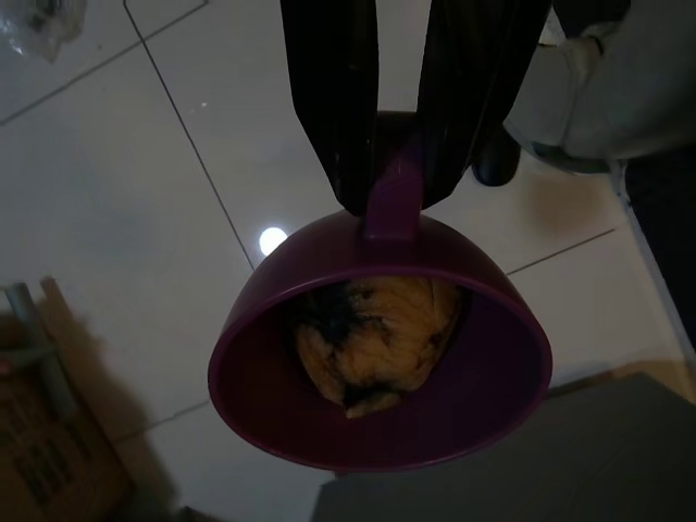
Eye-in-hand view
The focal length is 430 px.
> How far back from the lens is the purple bowl seen at [479, 375] (cm)? Return JSON.
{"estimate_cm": 14.9}
> What distance is pixel [352, 439] from the camera at (cm)? Return JSON.
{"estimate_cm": 15.7}
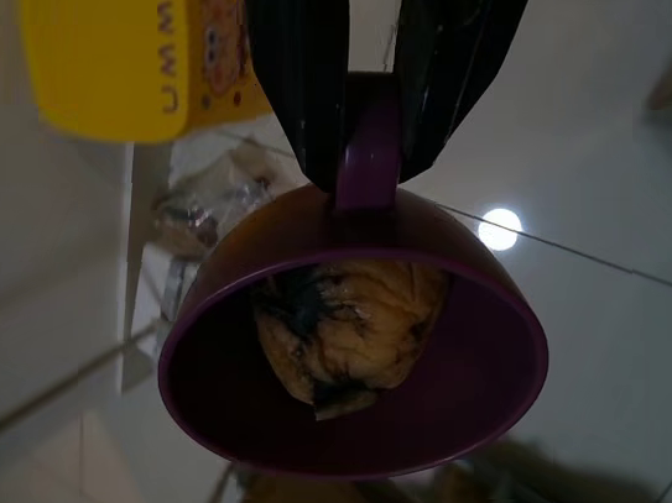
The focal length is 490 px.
> How far back from the lens is pixel [284, 19] (cm)? Return JSON.
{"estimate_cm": 6.8}
> What distance is pixel [413, 252] from the camera at (cm)? Return JSON.
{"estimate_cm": 8.6}
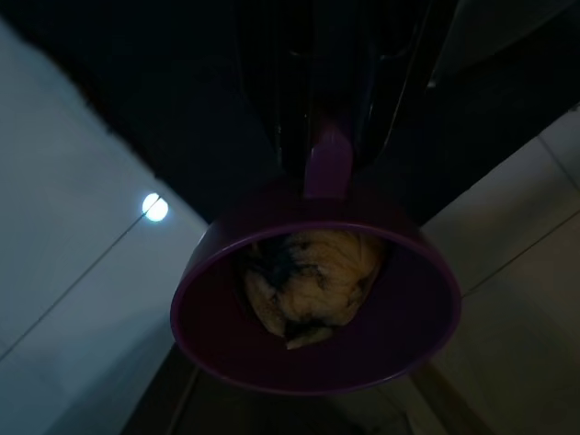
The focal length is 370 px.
> How far back from the lens is pixel [454, 296] (cm)? Return JSON.
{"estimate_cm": 11.2}
> What distance is pixel [415, 39] from the camera at (cm)? Return JSON.
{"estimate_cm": 6.4}
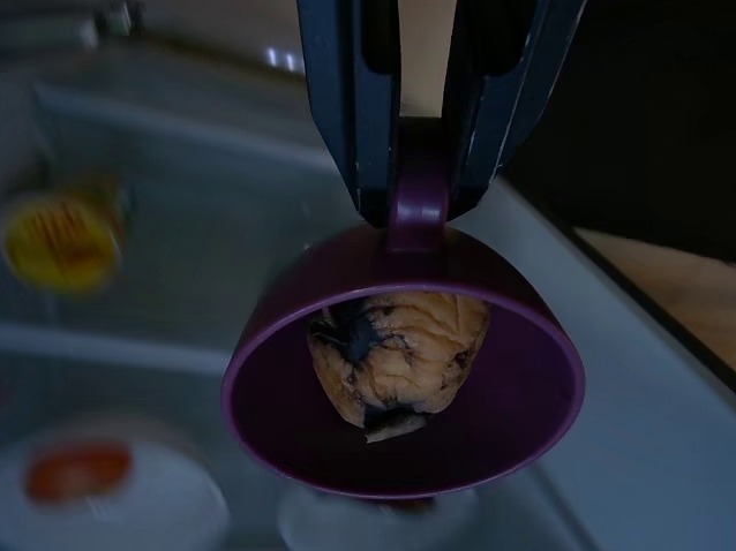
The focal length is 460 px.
> How far back from the lens is the purple bowl seen at [403, 367] (cm)? Return JSON.
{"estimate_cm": 12.0}
> What distance is pixel [396, 128] from the camera at (cm)? Return JSON.
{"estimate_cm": 7.4}
